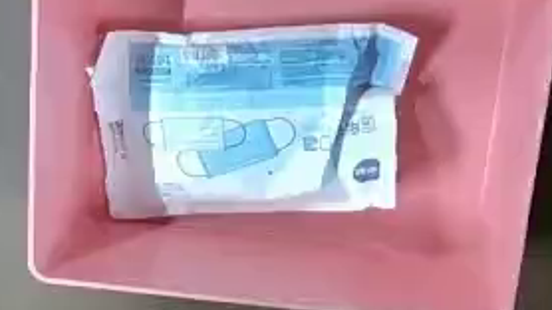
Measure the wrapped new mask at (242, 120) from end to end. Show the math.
Actual span ≈ 22.0 cm
Edge pixels: (99, 125), (395, 115)
Span in the image = √((395 − 99)² + (125 − 115)²) = 296 px
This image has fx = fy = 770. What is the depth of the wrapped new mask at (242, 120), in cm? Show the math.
Depth = focal length × actual span ÷ span in the image = 770 × 22.0 ÷ 296 = 57.2 cm
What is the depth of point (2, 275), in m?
0.61
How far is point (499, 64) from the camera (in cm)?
56.9
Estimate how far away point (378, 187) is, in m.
0.54
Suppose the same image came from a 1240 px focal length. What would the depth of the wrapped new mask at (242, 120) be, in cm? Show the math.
Depth = focal length × actual span ÷ span in the image = 1240 × 22.0 ÷ 296 = 92.2 cm
